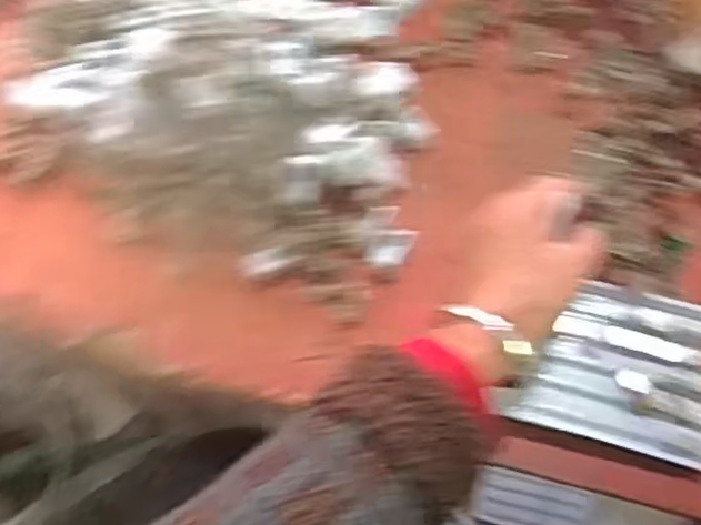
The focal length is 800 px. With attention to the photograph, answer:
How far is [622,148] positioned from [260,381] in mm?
271

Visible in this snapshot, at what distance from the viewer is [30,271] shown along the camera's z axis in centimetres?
52.5

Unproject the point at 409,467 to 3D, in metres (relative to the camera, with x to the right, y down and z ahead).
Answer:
(0.026, 0.089, 0.354)

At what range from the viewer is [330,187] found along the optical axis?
495 mm

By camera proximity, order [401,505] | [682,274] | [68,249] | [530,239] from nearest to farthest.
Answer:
[401,505] → [530,239] → [682,274] → [68,249]

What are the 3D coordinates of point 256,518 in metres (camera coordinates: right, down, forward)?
(-0.036, 0.102, 0.334)

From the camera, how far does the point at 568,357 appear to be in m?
0.454

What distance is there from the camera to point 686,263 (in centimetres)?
47.6

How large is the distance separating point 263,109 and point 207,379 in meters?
0.167

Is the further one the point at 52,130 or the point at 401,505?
the point at 52,130

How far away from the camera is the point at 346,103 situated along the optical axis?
0.519m

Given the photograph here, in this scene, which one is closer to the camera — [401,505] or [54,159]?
[401,505]

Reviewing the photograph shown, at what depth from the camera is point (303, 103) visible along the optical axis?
50.9 centimetres

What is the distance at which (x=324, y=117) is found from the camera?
0.504m

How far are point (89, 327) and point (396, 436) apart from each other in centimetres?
23.6

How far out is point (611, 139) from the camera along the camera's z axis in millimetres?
511

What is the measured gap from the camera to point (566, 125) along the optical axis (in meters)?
0.525

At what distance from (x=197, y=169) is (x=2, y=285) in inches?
5.46

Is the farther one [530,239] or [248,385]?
[248,385]

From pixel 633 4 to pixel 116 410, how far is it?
0.585m

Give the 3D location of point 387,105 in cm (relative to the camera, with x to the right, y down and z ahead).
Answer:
(2.4, -10.2, 51.9)

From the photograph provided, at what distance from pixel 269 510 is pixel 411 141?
0.267m

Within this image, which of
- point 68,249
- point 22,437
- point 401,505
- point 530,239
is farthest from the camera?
point 22,437
